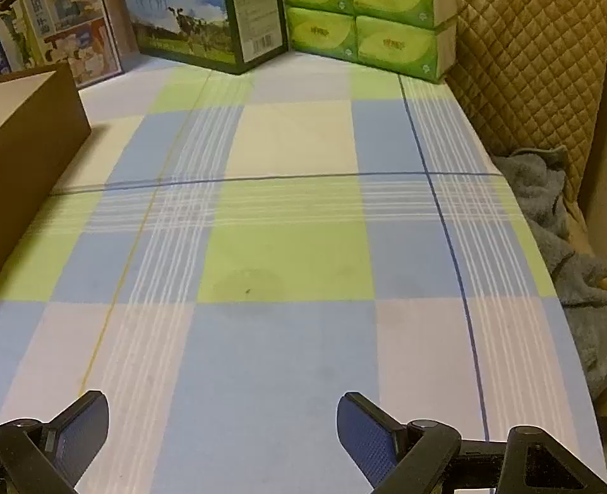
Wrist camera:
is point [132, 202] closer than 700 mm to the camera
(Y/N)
Y
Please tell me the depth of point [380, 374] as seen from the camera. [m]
0.332
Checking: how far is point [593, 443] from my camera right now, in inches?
10.8
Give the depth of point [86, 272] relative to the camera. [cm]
42.2
